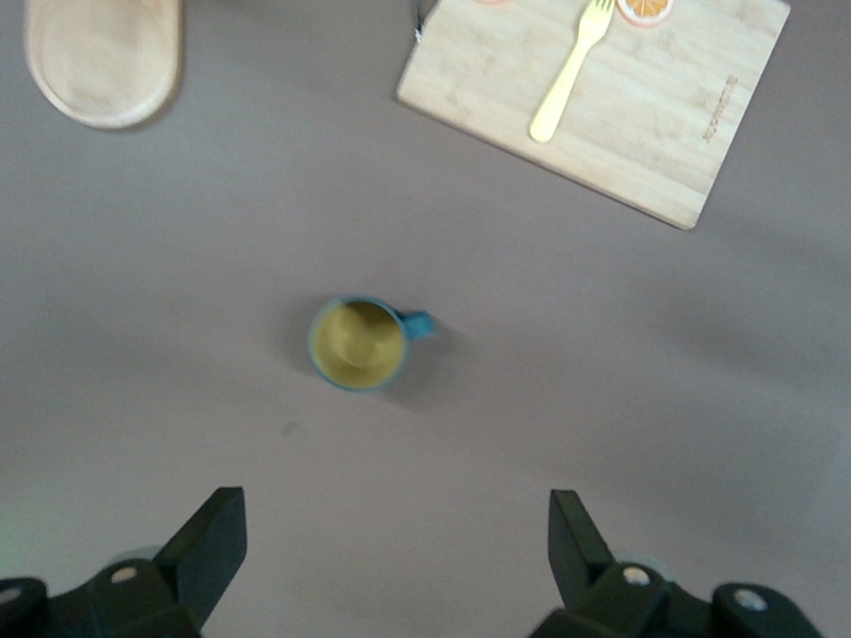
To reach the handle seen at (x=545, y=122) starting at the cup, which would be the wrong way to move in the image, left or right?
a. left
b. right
a
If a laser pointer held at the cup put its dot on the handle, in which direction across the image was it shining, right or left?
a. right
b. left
a
